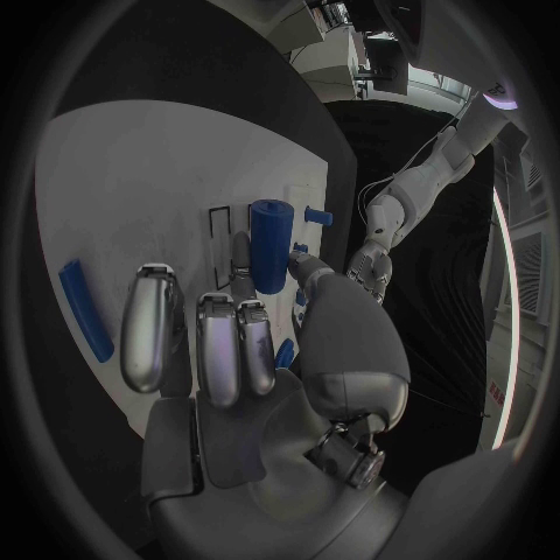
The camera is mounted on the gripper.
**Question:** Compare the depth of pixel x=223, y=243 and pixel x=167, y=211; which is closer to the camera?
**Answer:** pixel x=167, y=211

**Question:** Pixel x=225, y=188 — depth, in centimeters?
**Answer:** 12.5 centimetres

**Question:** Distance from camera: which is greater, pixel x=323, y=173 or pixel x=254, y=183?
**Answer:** pixel x=323, y=173

